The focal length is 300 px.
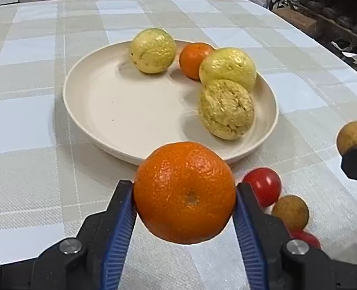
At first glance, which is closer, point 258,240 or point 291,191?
point 258,240

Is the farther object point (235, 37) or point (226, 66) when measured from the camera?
point (235, 37)

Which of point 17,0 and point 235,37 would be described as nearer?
point 235,37

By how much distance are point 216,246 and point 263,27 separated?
1.599 feet

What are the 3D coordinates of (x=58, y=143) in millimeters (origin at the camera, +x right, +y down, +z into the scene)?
(-110, 1, 258)

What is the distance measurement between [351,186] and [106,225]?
9.56 inches

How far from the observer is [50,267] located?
6.9 centimetres

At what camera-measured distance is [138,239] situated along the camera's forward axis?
204 mm

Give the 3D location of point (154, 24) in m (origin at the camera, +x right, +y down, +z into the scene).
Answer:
(-0.042, -0.206, 0.483)

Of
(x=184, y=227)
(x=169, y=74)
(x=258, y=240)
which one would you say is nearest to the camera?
(x=258, y=240)

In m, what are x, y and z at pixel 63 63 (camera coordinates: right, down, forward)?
(-0.148, -0.100, 0.352)

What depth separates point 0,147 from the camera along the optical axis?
0.791 feet

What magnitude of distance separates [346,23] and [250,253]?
1911 mm

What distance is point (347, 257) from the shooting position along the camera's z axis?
189 millimetres

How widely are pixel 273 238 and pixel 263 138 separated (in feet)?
0.590

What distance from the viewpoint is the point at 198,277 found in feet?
0.613

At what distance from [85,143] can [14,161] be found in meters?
0.069

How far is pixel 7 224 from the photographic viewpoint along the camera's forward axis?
0.622 ft

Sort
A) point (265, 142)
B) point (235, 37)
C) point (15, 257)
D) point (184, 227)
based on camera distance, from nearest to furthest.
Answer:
1. point (184, 227)
2. point (15, 257)
3. point (265, 142)
4. point (235, 37)

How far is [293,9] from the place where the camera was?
1850 millimetres

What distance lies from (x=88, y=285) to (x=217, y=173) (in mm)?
63

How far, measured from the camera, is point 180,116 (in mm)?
308

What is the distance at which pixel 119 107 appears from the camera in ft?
1.000
